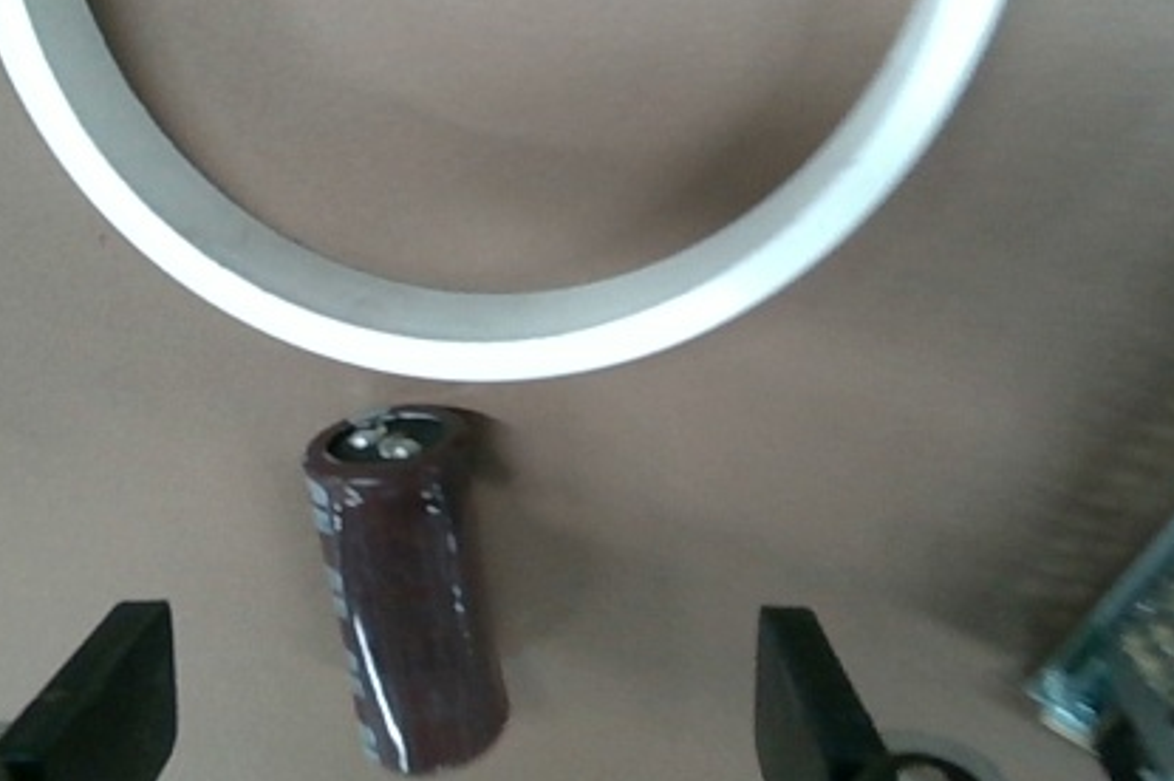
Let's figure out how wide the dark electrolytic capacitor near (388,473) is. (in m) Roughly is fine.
Maybe 0.03 metres.
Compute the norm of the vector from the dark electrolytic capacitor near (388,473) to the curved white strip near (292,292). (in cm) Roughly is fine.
~4 centimetres
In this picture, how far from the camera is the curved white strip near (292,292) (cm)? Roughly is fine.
The depth is 19 centimetres.
